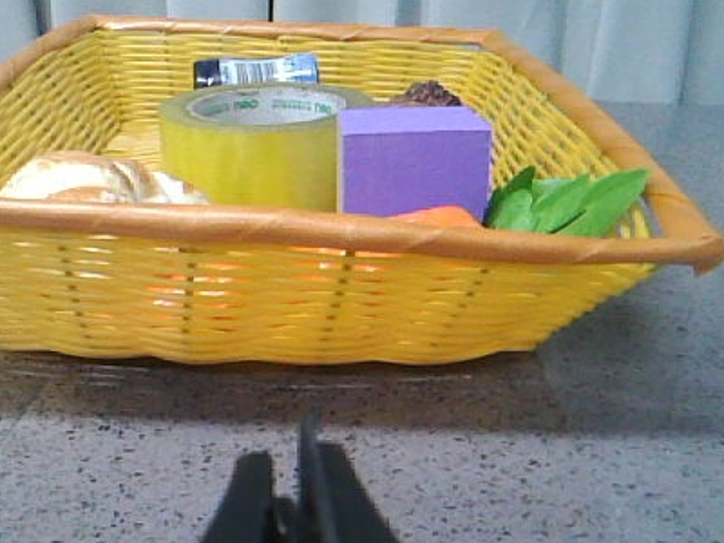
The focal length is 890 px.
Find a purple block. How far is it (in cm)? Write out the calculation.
Pixel: (411, 160)
Endpoints: (341, 157), (493, 163)
Size in the image = sqrt((493 - 341)**2 + (163 - 157)**2) = 152 px
Real size ~ 6.0 cm
Distance from the camera = focal length * real size / size in the image = 890 * 6.0 / 152 = 35.1 cm
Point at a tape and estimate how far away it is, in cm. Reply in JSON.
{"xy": [254, 142], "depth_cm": 40.5}
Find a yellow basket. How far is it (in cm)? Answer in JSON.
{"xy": [227, 270], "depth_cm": 26.1}
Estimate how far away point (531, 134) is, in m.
0.436
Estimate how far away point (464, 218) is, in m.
0.314
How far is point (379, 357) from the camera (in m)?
0.299
